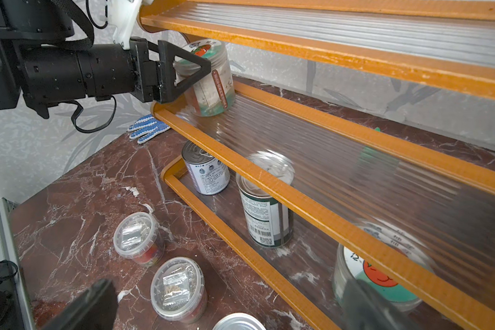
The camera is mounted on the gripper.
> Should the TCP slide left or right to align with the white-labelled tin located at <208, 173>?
To center on the white-labelled tin located at <208, 173>, the arm must translate left.
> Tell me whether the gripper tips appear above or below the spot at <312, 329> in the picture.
The gripper tips appear above the spot at <312, 329> in the picture.
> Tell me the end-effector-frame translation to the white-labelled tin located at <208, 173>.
The fingertips will meet the white-labelled tin located at <208, 173> after a gripper-frame move of 0.038 m to the left, 0.133 m down and 0.303 m forward.
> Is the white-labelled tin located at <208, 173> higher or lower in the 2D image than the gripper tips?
The white-labelled tin located at <208, 173> is higher in the 2D image.
